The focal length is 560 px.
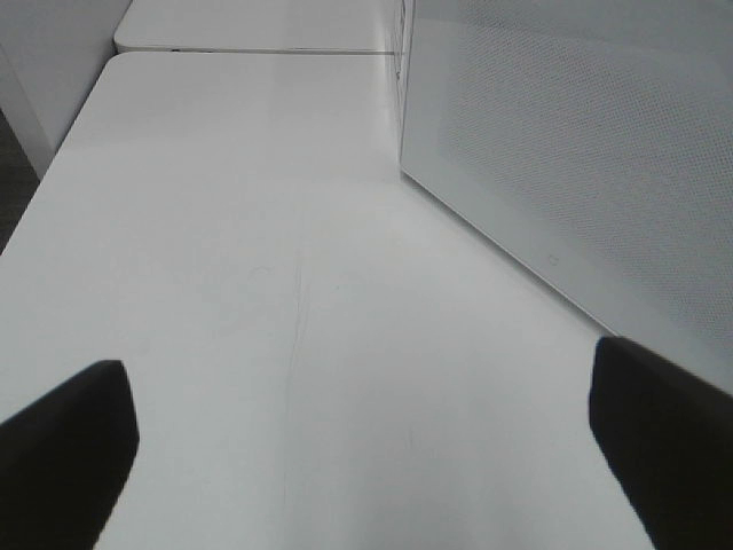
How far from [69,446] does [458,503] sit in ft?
0.996

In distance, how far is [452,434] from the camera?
382mm

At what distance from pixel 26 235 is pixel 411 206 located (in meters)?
0.342

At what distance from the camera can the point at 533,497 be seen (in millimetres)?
356

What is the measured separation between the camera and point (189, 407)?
392 mm

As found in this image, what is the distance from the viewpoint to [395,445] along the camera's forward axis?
0.376 m

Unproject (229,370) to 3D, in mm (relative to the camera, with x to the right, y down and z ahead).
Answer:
(-98, 88, 412)

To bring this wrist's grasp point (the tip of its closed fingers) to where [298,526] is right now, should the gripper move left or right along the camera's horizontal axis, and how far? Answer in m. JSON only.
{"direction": "left", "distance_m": 0.039}

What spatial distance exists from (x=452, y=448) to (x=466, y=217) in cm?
21.1

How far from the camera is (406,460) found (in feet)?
1.214

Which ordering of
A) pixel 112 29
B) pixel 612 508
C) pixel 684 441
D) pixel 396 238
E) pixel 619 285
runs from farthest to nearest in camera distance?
pixel 112 29
pixel 396 238
pixel 619 285
pixel 612 508
pixel 684 441

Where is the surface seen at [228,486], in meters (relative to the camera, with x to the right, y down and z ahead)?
(-0.085, 0.148, 0.357)

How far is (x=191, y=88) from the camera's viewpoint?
65.8 centimetres

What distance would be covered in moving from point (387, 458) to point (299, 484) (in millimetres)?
58

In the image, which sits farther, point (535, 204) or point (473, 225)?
point (473, 225)

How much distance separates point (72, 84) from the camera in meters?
0.617

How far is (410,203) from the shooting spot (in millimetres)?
535

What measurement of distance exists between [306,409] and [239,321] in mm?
93

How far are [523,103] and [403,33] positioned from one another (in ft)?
0.461

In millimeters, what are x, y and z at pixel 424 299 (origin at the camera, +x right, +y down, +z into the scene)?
(49, 40, 459)

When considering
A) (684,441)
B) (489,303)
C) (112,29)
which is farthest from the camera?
(112,29)

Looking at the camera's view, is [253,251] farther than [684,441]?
Yes

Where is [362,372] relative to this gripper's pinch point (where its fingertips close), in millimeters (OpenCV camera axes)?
(-1, 58, 292)

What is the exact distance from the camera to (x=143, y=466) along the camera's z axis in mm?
364

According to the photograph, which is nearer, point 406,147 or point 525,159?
point 525,159

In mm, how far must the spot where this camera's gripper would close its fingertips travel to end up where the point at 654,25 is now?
277

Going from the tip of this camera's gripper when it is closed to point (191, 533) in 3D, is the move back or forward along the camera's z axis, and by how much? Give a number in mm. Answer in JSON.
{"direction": "forward", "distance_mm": 217}
